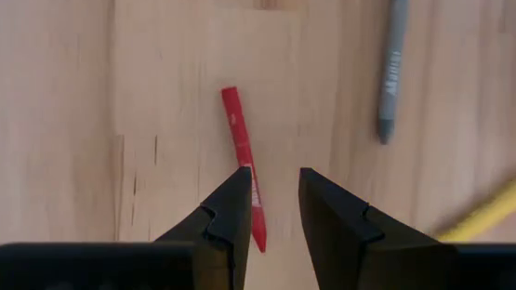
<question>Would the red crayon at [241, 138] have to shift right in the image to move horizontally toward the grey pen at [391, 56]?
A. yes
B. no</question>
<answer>A</answer>
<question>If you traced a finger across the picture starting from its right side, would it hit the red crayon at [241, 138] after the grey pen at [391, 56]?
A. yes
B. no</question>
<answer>A</answer>
